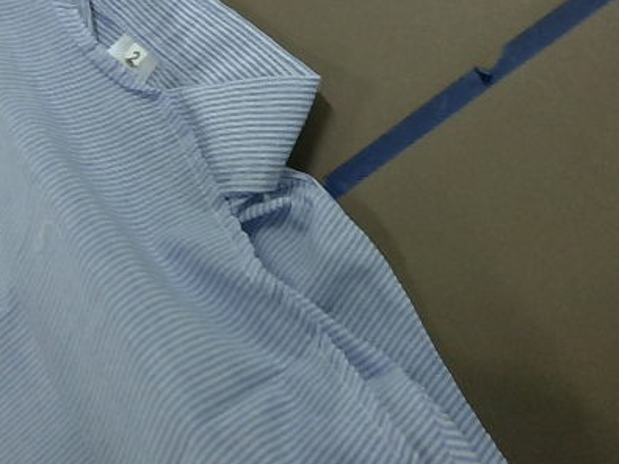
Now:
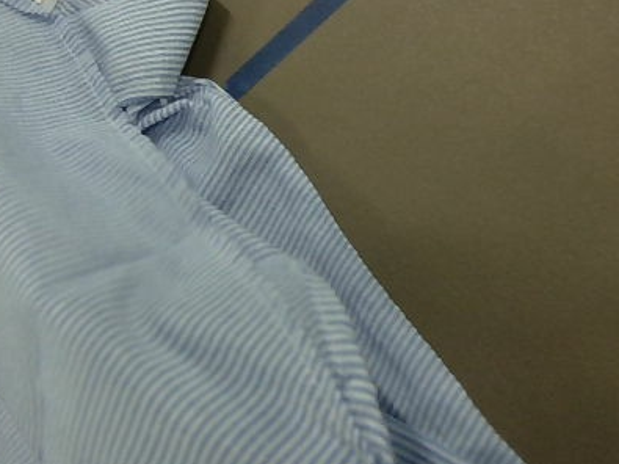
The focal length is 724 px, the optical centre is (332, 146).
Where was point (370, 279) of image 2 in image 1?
[463, 404]
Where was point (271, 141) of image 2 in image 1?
[371, 252]
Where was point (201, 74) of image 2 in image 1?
[300, 166]
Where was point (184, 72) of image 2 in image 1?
[285, 166]
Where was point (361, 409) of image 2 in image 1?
out of view
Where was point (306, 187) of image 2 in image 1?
[403, 302]
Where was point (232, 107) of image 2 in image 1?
[335, 211]
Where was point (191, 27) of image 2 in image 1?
[297, 125]
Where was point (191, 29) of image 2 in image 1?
[297, 126]
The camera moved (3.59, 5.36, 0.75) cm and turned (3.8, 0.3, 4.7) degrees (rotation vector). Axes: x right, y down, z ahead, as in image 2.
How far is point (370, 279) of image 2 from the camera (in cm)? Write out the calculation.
Same point in image 1: (463, 404)
Lens distortion: small
With the camera's turn undone = (463, 404) rotated by (-3.8, -0.3, -4.7) degrees = (486, 447)
Disparity in y = 447 - 279 = 168 px
Pixels from centre = 447 - 146 = 301 px
Depth = (focal length · move down - pixels from centre · move ahead) / disparity = (724 · 5.36 - 301 · 0.75) / 168 = (3880.64 - 225.75) / 168 = 3654.89 / 168 = 21.8 cm
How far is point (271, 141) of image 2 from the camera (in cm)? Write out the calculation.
Same point in image 1: (371, 252)
Lens distortion: small
With the camera's turn undone = (371, 252) rotated by (-3.8, -0.3, -4.7) degrees = (378, 298)
Disparity in y = 298 - 141 = 157 px
Pixels from centre = 298 - 146 = 152 px
Depth = (focal length · move down - pixels from centre · move ahead) / disparity = (724 · 5.36 - 152 · 0.75) / 157 = (3880.64 - 114) / 157 = 3766.64 / 157 = 24.0 cm
